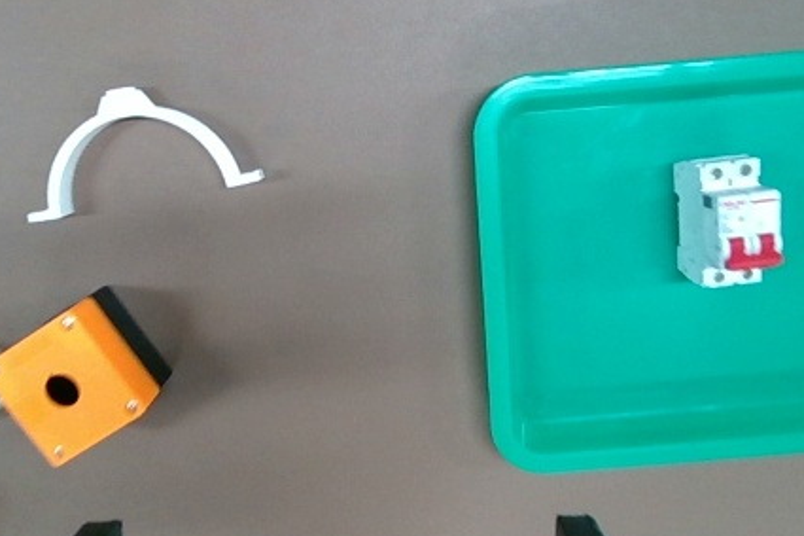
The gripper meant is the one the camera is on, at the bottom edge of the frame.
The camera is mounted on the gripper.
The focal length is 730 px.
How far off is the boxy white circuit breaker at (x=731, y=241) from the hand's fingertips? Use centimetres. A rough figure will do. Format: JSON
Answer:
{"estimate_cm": 34}
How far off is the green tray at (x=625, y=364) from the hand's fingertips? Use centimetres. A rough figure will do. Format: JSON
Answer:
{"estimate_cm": 38}
